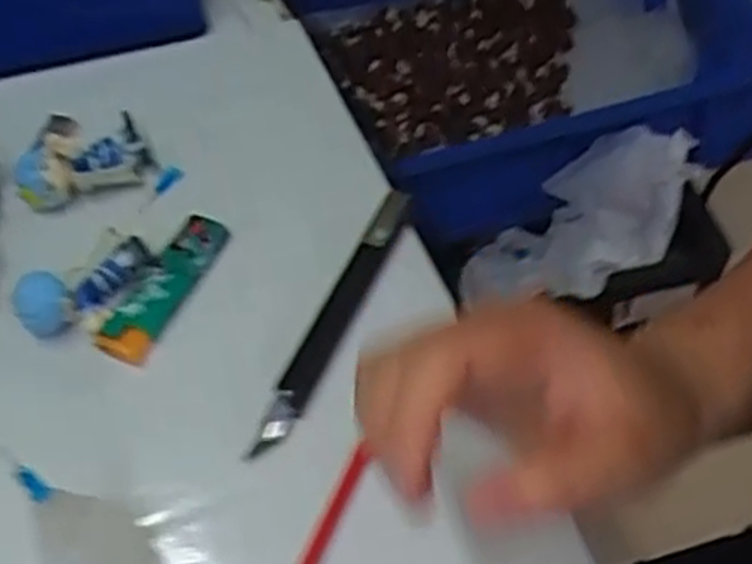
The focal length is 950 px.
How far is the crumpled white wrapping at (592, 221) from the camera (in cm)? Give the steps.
Edges: (465, 304), (683, 128)
True span ~ 27.1 cm
Span in pixels = sqrt((683 - 465)**2 + (304 - 128)**2) = 280 px
Depth = focal length * true span / span in pixels = 950 * 27.1 / 280 = 91.9 cm
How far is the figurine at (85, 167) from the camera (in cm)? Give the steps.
Edges: (15, 185), (147, 143)
True span ~ 6.7 cm
Span in pixels = sqrt((147 - 15)**2 + (185 - 143)**2) = 139 px
Depth = focal length * true span / span in pixels = 950 * 6.7 / 139 = 45.8 cm
